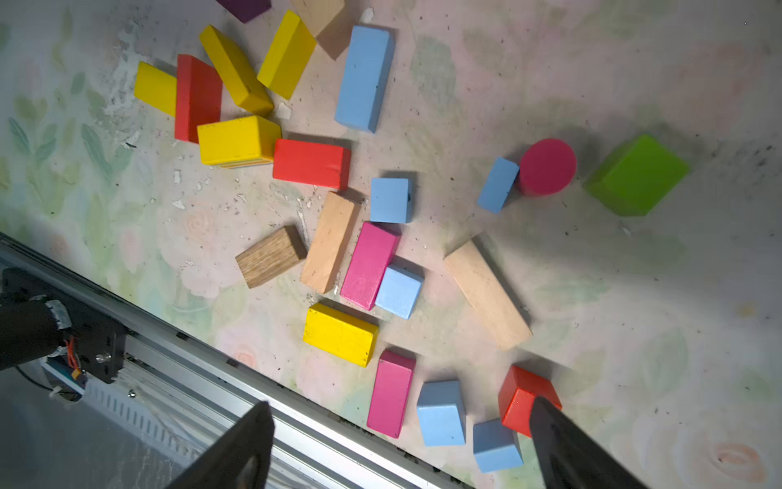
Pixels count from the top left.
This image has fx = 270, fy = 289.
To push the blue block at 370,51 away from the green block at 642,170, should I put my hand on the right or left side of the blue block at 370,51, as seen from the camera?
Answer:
right
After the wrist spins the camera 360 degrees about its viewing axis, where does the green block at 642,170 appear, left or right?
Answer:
right
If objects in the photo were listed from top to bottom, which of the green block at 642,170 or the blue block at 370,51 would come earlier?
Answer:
the blue block
